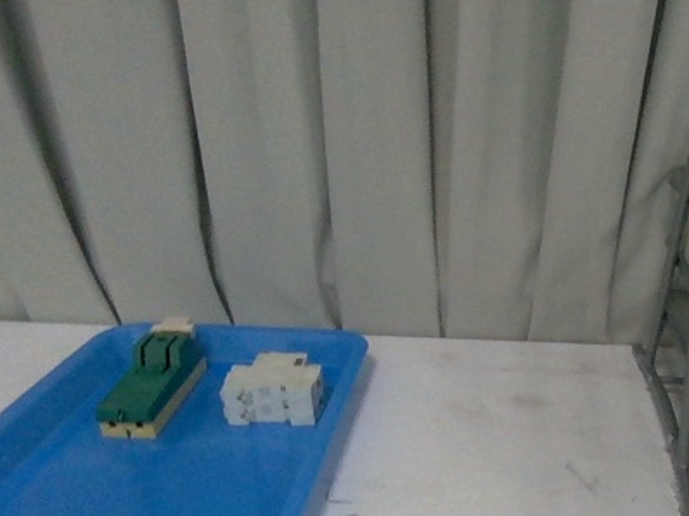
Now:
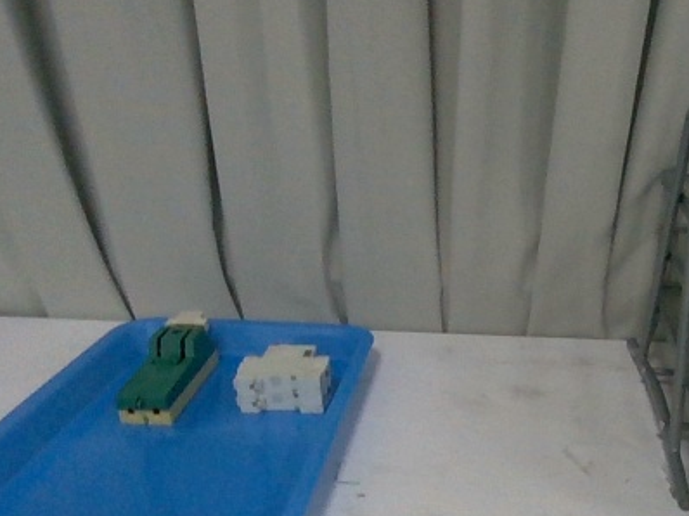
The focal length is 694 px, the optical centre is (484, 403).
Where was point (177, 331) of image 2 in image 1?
[162, 338]
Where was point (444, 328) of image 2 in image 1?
[441, 333]
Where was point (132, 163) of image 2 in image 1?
[114, 162]
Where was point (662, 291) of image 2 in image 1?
[669, 296]
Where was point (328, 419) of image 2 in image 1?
[319, 432]
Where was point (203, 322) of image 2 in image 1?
[189, 329]
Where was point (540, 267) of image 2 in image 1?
[542, 271]
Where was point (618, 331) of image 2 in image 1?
[623, 336]
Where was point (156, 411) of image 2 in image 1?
[139, 424]
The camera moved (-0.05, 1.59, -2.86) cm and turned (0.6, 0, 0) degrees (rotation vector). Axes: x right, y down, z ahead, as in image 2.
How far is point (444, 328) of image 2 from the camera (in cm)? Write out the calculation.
Match in image 1: (441, 333)
Lens distortion: small
Corrected for the turn = (441, 333) rotated by (-0.6, 0, 0) degrees = (441, 340)
Shift in y = 340 - 328 = 12 px
Pixels from centre = 340 - 403 = -63 px
Depth = (focal length * move down - pixels from centre * move ahead) / shift = (694 * 1.59 - (-63) * (-2.86)) / 12 = (1103.46 - 180.18) / 12 = 923.28 / 12 = 76.9 cm
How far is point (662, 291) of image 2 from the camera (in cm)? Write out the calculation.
Match in image 1: (669, 296)
Lens distortion: small
Corrected for the turn = (669, 296) rotated by (-0.6, 0, 0) degrees = (669, 303)
Shift in y = 303 - 291 = 12 px
Pixels from centre = 303 - 403 = -100 px
Depth = (focal length * move down - pixels from centre * move ahead) / shift = (694 * 1.59 - (-100) * (-2.86)) / 12 = (1103.46 - 286) / 12 = 817.46 / 12 = 68.1 cm
